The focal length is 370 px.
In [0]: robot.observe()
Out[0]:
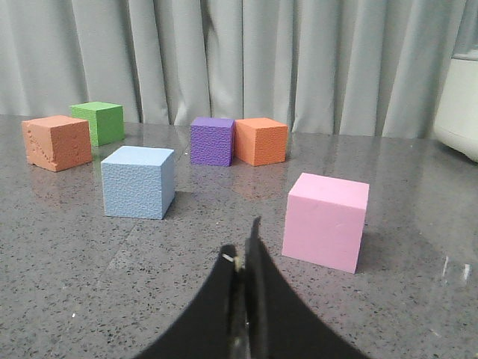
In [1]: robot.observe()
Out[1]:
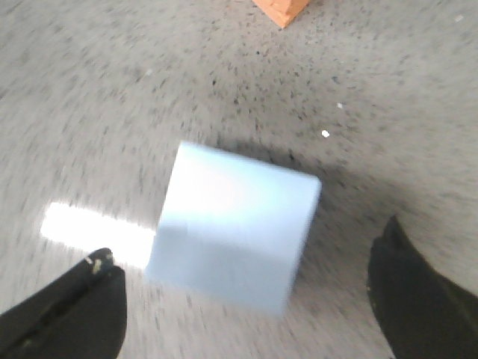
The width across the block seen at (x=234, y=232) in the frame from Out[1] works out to 5.8 centimeters.
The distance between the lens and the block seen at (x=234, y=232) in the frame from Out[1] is 14.5 centimeters.
